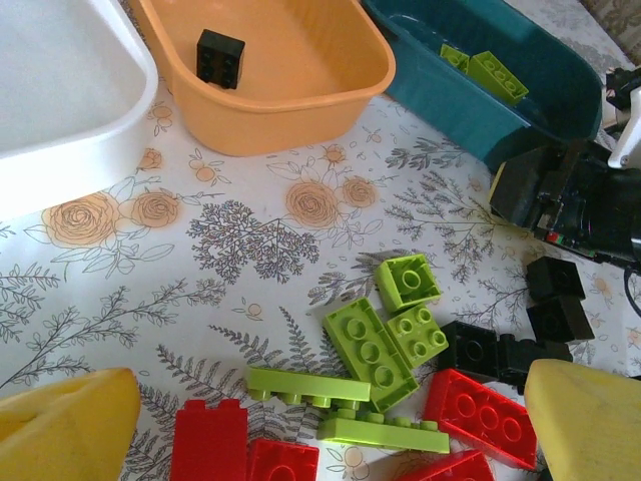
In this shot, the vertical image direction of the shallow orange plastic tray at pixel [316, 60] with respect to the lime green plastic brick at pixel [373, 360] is up.
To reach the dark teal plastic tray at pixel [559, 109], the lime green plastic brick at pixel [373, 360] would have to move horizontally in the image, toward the right.
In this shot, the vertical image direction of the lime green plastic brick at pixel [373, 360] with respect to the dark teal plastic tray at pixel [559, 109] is down.
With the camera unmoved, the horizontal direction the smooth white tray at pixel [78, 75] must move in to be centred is right.
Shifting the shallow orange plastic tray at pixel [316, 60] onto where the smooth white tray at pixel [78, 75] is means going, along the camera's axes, 16.6 centimetres to the left, 4.8 centimetres down and 8.2 centimetres back.
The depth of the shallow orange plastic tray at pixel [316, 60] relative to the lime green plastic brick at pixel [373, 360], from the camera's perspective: farther.
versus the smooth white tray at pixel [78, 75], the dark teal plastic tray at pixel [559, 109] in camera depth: farther
